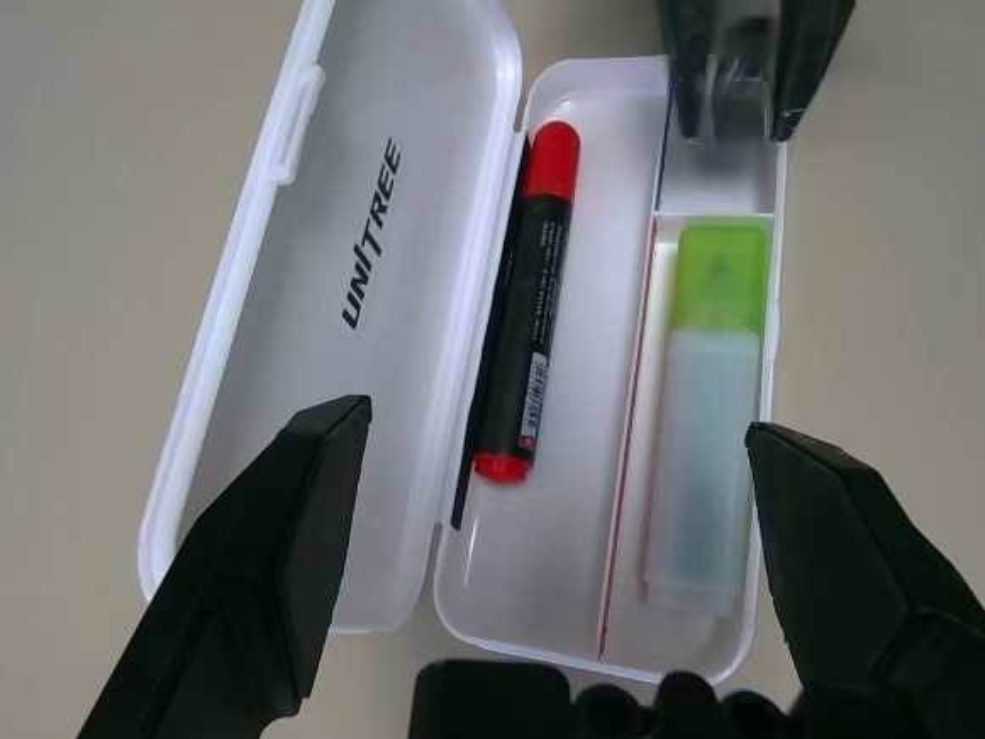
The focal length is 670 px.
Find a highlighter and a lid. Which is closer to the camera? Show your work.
Highlighter: pixel (707, 407), depth ≈ 19.3 cm
Lid: pixel (339, 288), depth ≈ 16.6 cm
Compare the depths: 16.6 < 19.3
Answer: lid
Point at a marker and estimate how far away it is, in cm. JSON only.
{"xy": [533, 304], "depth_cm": 20.8}
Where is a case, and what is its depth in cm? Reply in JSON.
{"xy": [482, 595], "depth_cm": 19.5}
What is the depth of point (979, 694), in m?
0.067
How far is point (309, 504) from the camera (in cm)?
8.9
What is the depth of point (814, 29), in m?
0.172
